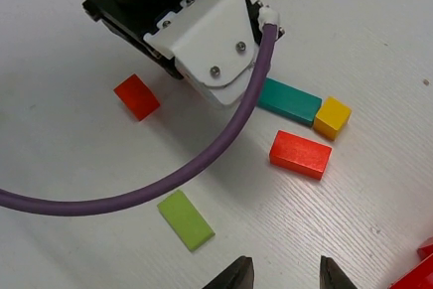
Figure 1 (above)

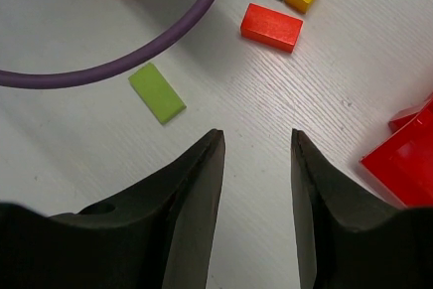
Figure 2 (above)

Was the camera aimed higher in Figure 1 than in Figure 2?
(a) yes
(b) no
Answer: a
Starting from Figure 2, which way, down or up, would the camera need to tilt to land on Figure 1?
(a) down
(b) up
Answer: b
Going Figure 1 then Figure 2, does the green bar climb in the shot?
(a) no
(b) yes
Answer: b
